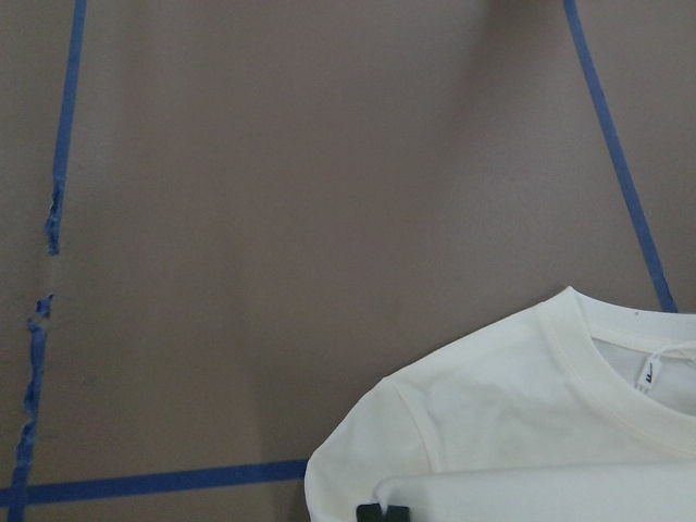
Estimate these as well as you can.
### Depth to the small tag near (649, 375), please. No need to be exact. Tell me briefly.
Around 31 centimeters.

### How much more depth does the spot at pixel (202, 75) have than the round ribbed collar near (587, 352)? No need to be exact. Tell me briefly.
Around 7 centimeters deeper.

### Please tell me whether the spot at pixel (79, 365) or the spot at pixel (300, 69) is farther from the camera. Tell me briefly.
The spot at pixel (300, 69) is the more distant one.

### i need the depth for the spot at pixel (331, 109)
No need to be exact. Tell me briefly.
38 centimeters.

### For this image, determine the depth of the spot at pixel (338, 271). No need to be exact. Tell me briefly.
I'd say 33 centimeters.

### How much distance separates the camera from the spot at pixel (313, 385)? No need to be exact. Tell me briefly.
Roughly 30 centimeters.

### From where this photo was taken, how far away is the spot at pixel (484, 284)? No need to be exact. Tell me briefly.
Its depth is about 33 centimeters.

